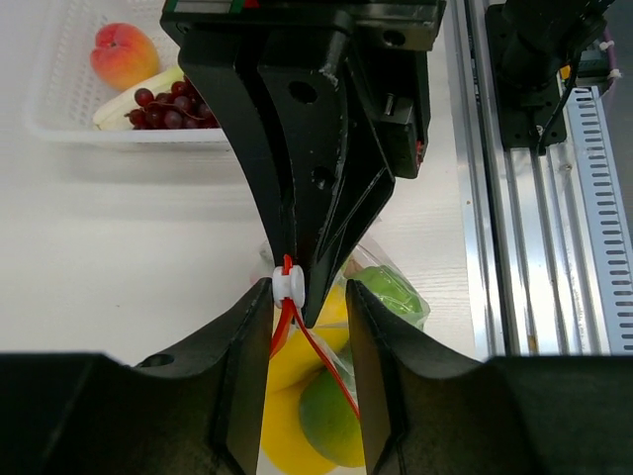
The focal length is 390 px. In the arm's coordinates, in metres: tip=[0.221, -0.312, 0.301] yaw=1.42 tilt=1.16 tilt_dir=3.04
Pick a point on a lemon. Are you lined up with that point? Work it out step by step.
Lemon: pixel (287, 447)
Where the gripper would land, going straight down: (317, 296)
Offset right in the image ~ -0.039 m
Offset up in the image ~ -0.089 m
Image right, in the arm's axes = (cos(yaw), sin(yaw)) = (cos(1.42), sin(1.42)) = (0.150, 0.989)
Image up, in the arm's axes = (-sin(yaw), cos(yaw)) = (-0.989, 0.150)
Move = offset right * image right + offset up * image up = -0.039 * (0.150, 0.989) + (-0.089) * (-0.989, 0.150) = (0.082, -0.052) m
Target = tip + move = (0.221, -0.312) + (0.082, -0.052) = (0.303, -0.364) m
Distance to move = sqrt(0.082**2 + (-0.052)**2) = 0.097 m
Lined up (within 0.02 m)? 0.097 >= 0.02, so no
